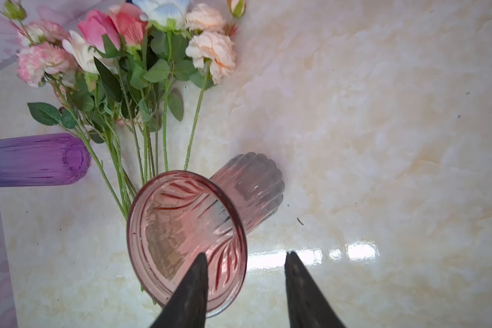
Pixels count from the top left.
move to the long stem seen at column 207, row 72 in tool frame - left by 0.058 meters, up by 0.040 meters and forward by 0.292 meters
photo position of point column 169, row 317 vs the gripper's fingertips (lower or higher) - lower
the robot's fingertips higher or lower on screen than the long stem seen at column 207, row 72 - lower
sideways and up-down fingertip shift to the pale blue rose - left by 0.113 meters and up by 0.129 meters
